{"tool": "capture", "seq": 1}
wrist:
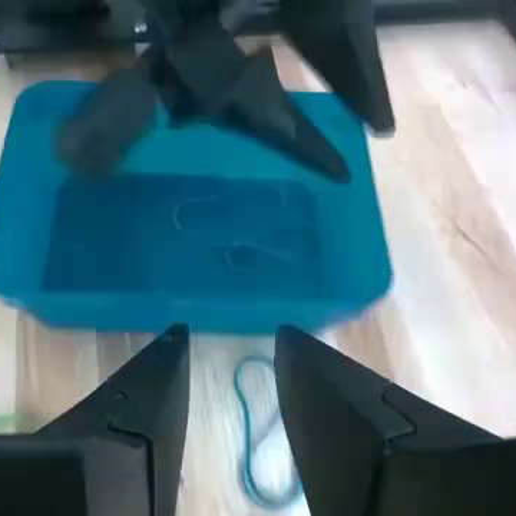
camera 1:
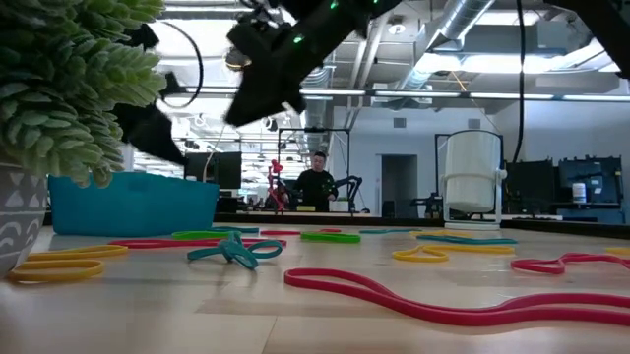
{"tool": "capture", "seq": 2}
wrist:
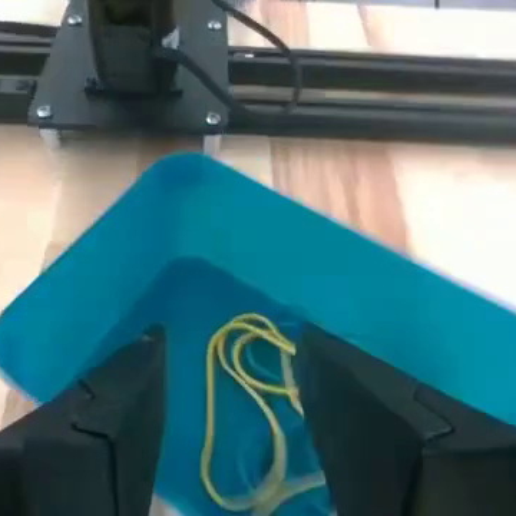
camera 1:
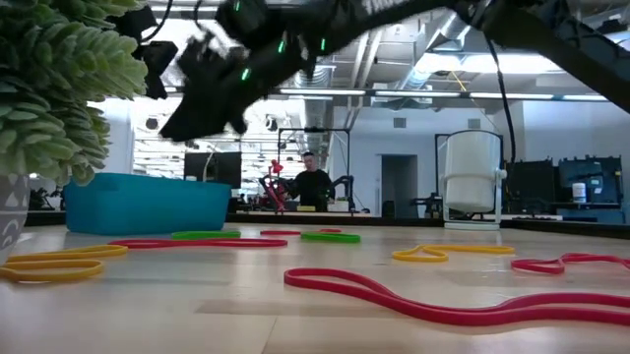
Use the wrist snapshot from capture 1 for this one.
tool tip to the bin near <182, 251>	17 centimeters
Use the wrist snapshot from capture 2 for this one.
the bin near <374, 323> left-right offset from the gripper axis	8 centimeters to the right
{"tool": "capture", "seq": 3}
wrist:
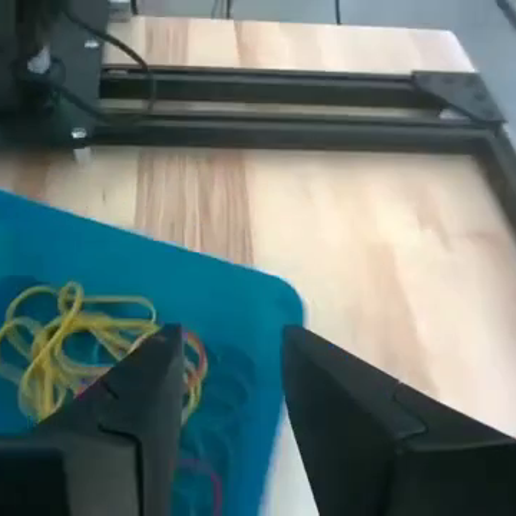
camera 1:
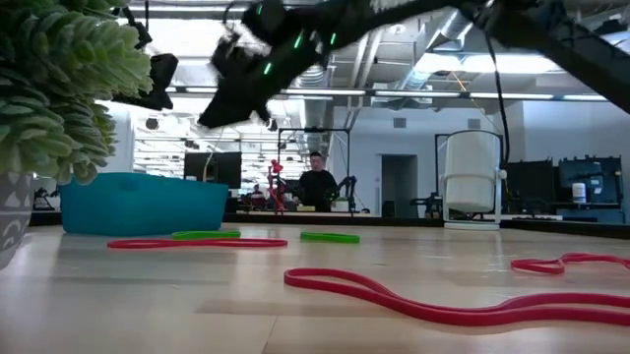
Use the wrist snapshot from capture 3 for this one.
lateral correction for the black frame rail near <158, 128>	4 centimeters to the left
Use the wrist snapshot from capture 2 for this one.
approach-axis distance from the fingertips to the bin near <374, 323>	10 centimeters
